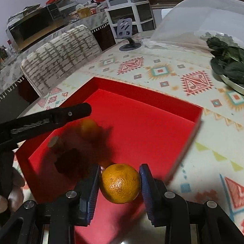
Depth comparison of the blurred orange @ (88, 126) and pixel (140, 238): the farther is the blurred orange @ (88, 126).
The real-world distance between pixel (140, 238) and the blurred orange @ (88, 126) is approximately 16.9 cm.
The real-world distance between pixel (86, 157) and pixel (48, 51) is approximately 56.3 cm.
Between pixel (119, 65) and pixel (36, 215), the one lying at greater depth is pixel (119, 65).
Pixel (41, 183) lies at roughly 19.4 cm from the camera.
